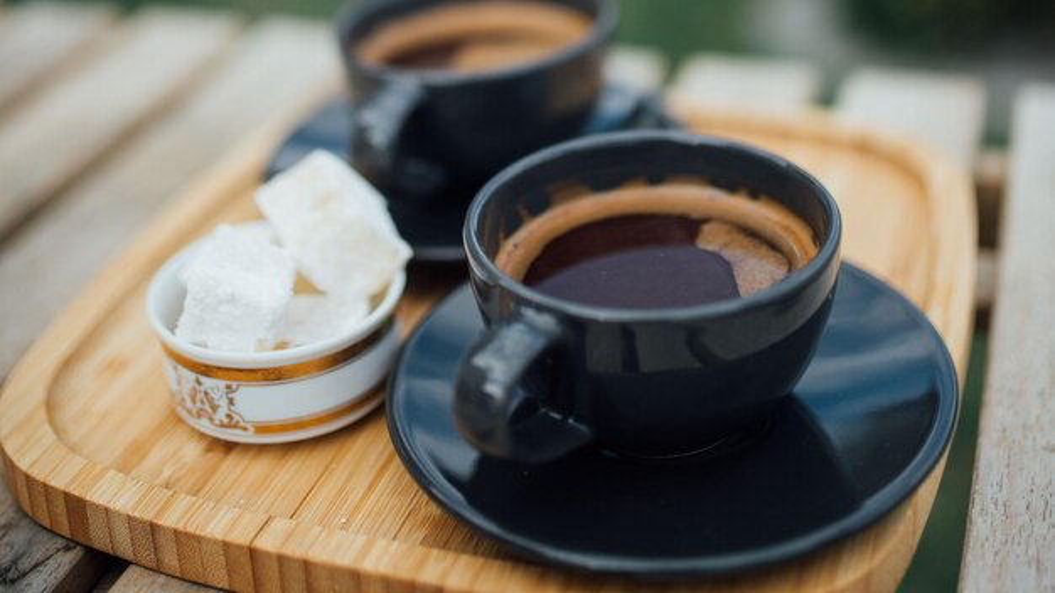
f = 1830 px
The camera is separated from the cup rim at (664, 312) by 366 millimeters.
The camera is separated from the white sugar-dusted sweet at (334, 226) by 442 millimeters.
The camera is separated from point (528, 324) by 371 millimeters.
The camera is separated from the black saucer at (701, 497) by 387 millimeters.
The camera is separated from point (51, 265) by 543 millimeters.
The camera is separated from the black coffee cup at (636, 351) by 370 millimeters.
